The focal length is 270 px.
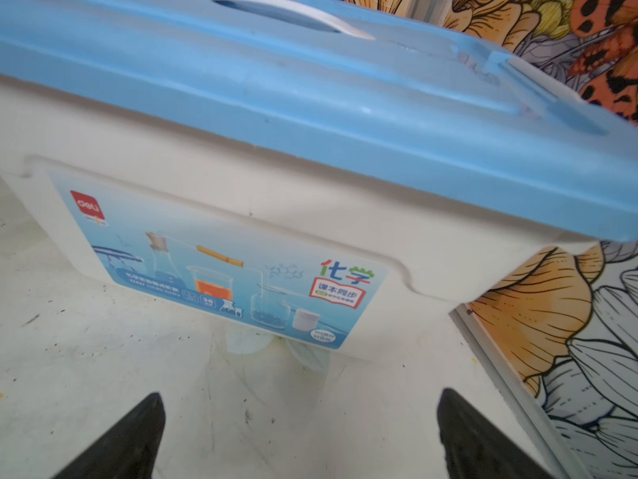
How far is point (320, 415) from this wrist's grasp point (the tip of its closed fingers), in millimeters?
111

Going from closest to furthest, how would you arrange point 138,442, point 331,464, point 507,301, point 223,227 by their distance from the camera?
point 138,442 → point 223,227 → point 331,464 → point 507,301

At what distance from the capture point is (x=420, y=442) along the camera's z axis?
19.0cm

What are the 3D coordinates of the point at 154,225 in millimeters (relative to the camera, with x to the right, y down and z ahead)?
(-89, -7, 137)

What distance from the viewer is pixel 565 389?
0.273 meters

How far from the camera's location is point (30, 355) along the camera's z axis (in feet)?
0.539

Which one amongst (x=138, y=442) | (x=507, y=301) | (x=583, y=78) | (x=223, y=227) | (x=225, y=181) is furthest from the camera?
(x=507, y=301)

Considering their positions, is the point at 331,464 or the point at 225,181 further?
the point at 331,464

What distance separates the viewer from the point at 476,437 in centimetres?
7.6

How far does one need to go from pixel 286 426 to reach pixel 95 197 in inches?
6.79

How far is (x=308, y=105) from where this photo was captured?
77 mm

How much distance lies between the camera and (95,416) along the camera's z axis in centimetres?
15.2

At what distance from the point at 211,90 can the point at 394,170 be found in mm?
58

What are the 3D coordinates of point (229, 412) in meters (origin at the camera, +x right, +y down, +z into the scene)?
(-0.060, 0.108, 0.172)

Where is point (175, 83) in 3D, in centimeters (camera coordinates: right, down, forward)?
(-4.2, -4.2, 7.6)

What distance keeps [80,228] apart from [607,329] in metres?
0.408

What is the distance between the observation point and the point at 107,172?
0.380ft

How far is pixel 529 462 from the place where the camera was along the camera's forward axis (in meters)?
0.067

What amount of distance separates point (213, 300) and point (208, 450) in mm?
86

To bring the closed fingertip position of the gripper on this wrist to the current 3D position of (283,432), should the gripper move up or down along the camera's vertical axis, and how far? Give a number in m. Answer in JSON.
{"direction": "down", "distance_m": 0.066}

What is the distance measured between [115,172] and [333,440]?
0.195m

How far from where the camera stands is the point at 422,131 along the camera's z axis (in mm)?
79

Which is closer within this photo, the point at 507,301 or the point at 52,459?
the point at 52,459

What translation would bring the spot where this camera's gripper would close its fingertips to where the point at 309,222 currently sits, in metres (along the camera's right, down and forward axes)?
(0.002, -0.060, 0.024)

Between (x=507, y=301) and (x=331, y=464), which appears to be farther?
(x=507, y=301)

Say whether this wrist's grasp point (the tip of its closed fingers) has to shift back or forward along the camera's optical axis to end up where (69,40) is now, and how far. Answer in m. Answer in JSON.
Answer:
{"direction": "back", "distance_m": 0.020}
